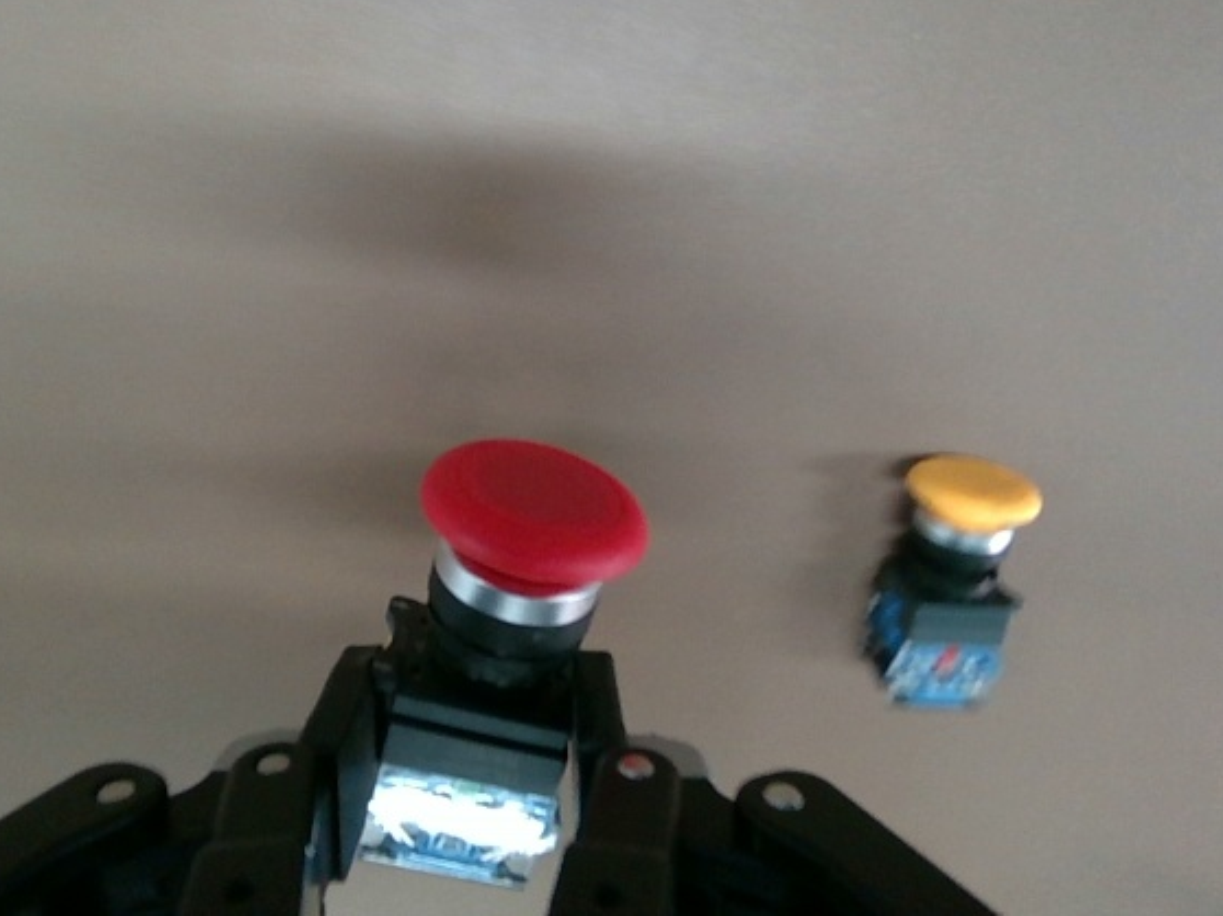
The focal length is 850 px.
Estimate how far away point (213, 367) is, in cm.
27.3
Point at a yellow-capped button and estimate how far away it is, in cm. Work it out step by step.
Position in the image: (974, 494)
Endpoints: (910, 493), (1039, 493)
Span in the image = 1039 − 910 = 129 px
True span ≈ 3.9 cm
Distance from the camera = focal length × true span / span in the image = 850 × 3.9 / 129 = 25.7 cm
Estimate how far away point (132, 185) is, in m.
0.255
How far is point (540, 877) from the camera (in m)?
0.338
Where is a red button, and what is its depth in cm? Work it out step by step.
Position in the image: (535, 520)
Endpoints: (428, 518), (643, 518)
Span in the image = 643 − 428 = 215 px
True span ≈ 3.7 cm
Distance from the camera = focal length × true span / span in the image = 850 × 3.7 / 215 = 14.6 cm
